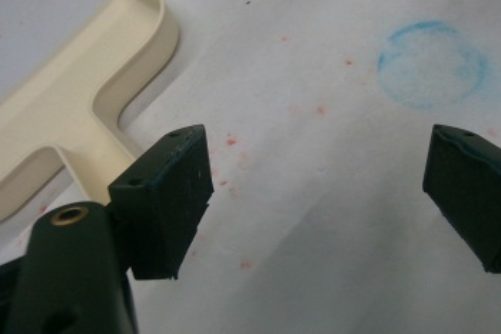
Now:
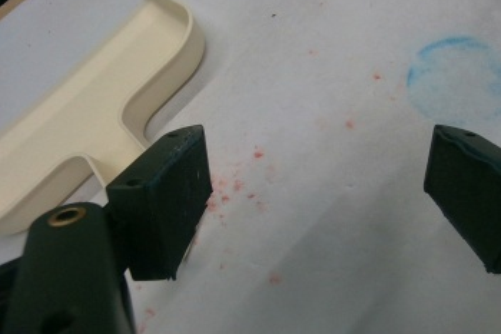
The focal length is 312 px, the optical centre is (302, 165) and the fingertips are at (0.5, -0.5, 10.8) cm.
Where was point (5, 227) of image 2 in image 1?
out of view
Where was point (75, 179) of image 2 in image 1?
[45, 172]
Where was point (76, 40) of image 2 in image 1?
[48, 31]
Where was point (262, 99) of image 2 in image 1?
[236, 87]
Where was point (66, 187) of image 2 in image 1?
[37, 179]
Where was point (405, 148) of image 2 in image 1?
[375, 132]
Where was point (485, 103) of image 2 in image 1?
[453, 87]
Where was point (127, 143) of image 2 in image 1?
[99, 134]
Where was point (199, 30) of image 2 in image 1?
[173, 19]
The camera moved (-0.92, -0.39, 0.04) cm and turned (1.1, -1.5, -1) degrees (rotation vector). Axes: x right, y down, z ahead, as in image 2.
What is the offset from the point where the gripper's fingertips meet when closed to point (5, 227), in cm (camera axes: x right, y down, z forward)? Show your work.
Same point in image 1: out of view, so can't triangulate
Depth by eye ≈ 16.3 cm
Right of the camera ≈ -15.7 cm
Down from the camera ≈ 3.3 cm
Offset = (right, down, depth) - fingertips = (-15.7, 3.3, 16.3) - (0.5, -0.5, 10.8) = (-16.2, 3.8, 5.5) cm
Between the fingers? no
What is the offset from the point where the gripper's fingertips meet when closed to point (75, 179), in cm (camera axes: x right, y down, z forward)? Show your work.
Same point in image 1: (45, 172)
Lens distortion: small
Corrected for the turn = (45, 172) rotated by (-1.1, 1.5, 1) degrees = (58, 173)
Disparity in x = 58 - 75 = -17 px
Pixels from centre = 58 - 302 = -244 px
Depth = (focal length × move right - pixels from centre × move ahead) / disparity = (312 × (-0.92) - (-244) × 0.04) / (-17) = (-287.04 - (-9.76)) / (-17) = -277.28 / (-17) = 16.3 cm
Right of the camera ≈ -12.0 cm
Down from the camera ≈ 0.8 cm
Offset = (right, down, depth) - fingertips = (-12.0, 0.8, 16.3) - (0.5, -0.5, 10.8) = (-12.5, 1.3, 5.5) cm
Between the fingers? no
